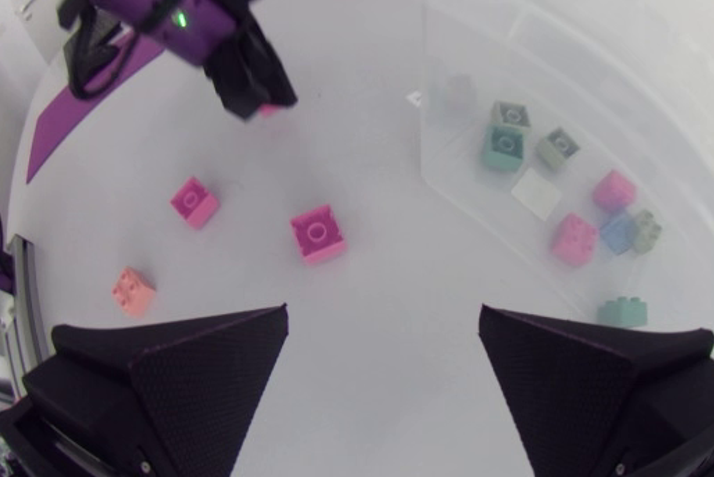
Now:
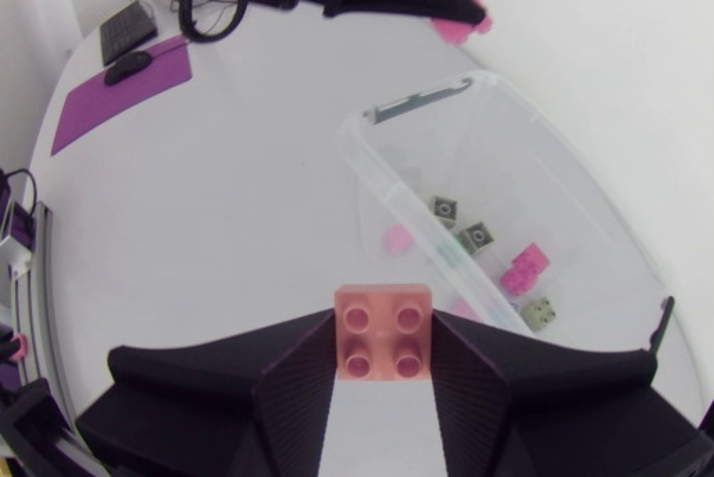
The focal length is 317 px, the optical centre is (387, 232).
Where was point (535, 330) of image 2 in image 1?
[644, 250]
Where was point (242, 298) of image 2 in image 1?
[270, 282]
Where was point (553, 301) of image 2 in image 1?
[656, 212]
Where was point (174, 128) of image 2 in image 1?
[152, 103]
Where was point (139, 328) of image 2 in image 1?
hidden
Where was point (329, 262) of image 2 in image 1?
[384, 206]
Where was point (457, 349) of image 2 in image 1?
on the gripper
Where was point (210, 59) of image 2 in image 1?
hidden
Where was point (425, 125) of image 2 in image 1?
out of view
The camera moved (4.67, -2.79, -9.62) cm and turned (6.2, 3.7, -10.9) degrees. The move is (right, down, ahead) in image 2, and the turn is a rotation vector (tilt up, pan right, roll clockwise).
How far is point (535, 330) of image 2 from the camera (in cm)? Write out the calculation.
Match in image 1: (644, 250)
Lens distortion: too large to triangulate
Estimated depth ≈ 33.0 cm
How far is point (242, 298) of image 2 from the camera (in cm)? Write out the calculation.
Match in image 1: (270, 282)
Lens distortion: too large to triangulate
Estimated depth ≈ 30.6 cm
